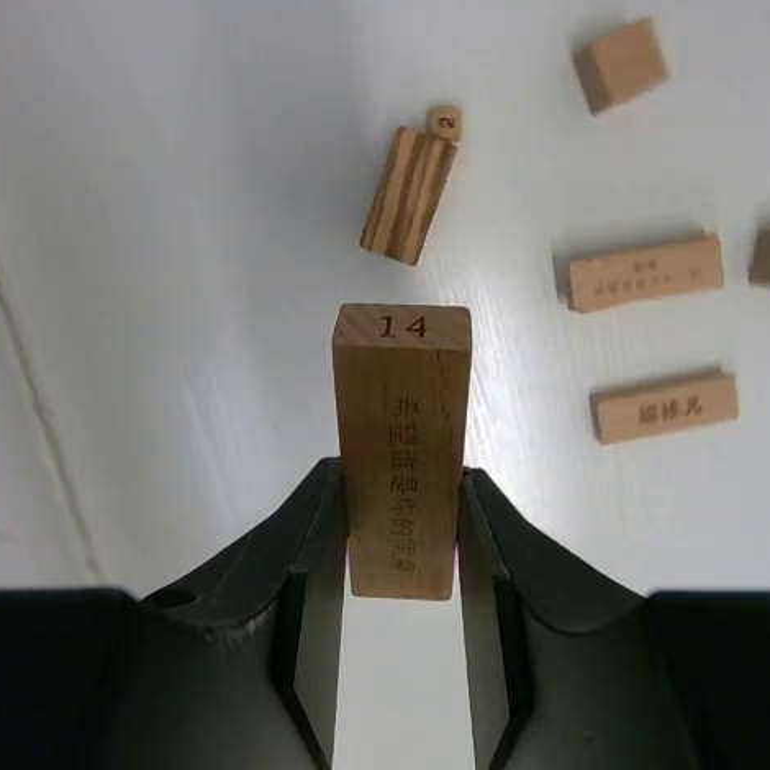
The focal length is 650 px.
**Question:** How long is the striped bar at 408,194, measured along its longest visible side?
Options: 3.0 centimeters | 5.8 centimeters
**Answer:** 5.8 centimeters

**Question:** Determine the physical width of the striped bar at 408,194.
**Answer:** 2.8 centimeters

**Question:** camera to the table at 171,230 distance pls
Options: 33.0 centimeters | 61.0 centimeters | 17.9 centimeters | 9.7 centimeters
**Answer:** 33.0 centimeters

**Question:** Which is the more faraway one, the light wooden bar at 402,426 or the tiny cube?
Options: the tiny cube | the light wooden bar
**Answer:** the tiny cube

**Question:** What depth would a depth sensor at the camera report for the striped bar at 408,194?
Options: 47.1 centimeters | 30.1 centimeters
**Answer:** 30.1 centimeters

